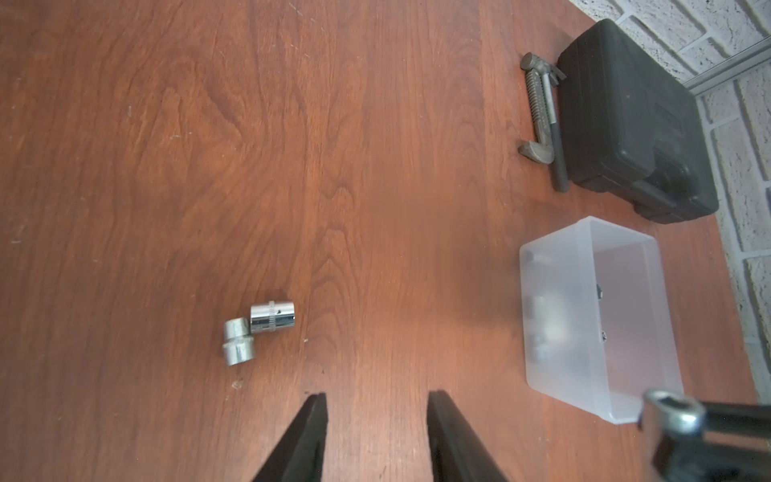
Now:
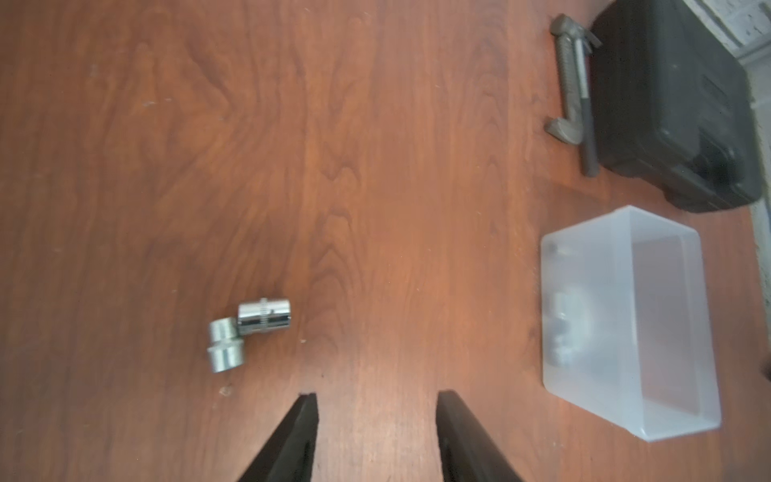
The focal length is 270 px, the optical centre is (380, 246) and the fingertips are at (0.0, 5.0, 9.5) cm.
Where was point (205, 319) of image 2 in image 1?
[220, 319]
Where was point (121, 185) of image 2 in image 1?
[150, 205]
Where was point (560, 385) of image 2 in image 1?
[542, 381]
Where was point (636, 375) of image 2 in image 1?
[603, 367]
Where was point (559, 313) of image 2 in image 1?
[537, 314]
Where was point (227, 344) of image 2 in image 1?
[239, 340]
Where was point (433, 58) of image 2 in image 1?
[417, 92]
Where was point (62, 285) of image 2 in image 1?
[99, 291]
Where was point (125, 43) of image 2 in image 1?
[155, 87]
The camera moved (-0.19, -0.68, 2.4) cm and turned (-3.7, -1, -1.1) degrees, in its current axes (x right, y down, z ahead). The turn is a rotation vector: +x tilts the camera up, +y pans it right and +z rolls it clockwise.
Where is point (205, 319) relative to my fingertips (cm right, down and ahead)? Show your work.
In image 1: (220, 319)
Lens distortion: small
Corrected for the turn = (220, 319) rotated by (3.7, 1, 1.1) degrees = (227, 297)
Shift in x = 227 - 205 = 22 px
Pixels from centre = 227 - 380 = -153 px
Depth = (focal length * move right - pixels from centre * move ahead) / shift = (270 * (-0.19) - (-153) * 2.4) / 22 = (-51.3 - (-367.2)) / 22 = 315.9 / 22 = 14.4 cm
Right of the camera: about -9.4 cm
Down from the camera: about 3.6 cm
From the fingertips = (right, down, depth) - fingertips = (-9.4, 3.6, 14.4) - (0.0, 5.0, 9.5) = (-9.4, -1.4, 4.9) cm
Would closing now pinch that exact spot? no
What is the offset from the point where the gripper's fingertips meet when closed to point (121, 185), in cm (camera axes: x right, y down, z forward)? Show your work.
In image 1: (150, 205)
Lens distortion: small
Corrected for the turn = (150, 205) rotated by (3.7, 1, 1.1) degrees = (156, 183)
Shift in x = 156 - 121 = 35 px
Pixels from centre = 156 - 380 = -224 px
Depth = (focal length * move right - pixels from centre * move ahead) / shift = (270 * (-0.19) - (-224) * 2.4) / 35 = (-51.3 - (-537.6)) / 35 = 486.3 / 35 = 13.9 cm
Right of the camera: about -13.4 cm
Down from the camera: about -3.0 cm
From the fingertips = (right, down, depth) - fingertips = (-13.4, -3.0, 13.9) - (0.0, 5.0, 9.5) = (-13.4, -8.0, 4.4) cm
Would closing now pinch that exact spot? no
